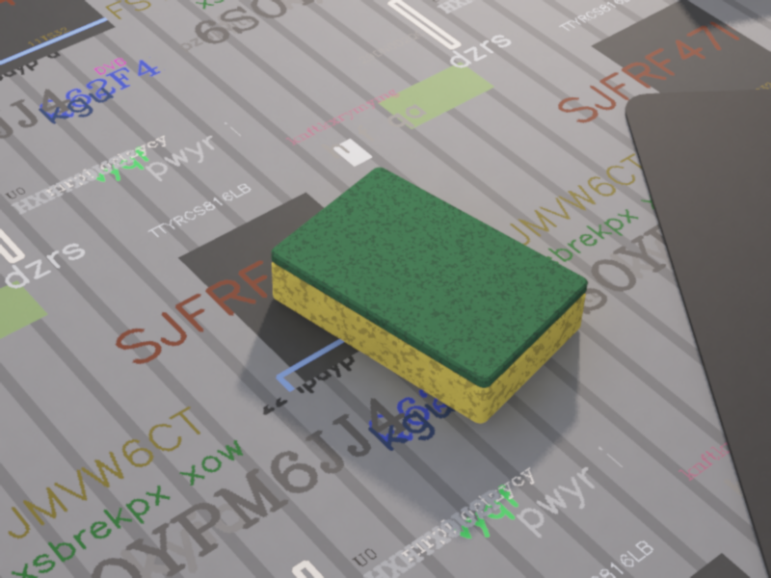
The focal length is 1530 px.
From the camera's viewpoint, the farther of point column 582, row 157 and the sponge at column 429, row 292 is point column 582, row 157.
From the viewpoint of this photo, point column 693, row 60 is 768 millimeters away.
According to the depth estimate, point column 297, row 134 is 720 millimeters from the camera.
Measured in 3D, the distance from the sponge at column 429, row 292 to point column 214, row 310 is 94 millimeters.
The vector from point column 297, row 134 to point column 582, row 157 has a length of 134 millimeters.
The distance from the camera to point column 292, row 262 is 620 millimeters.
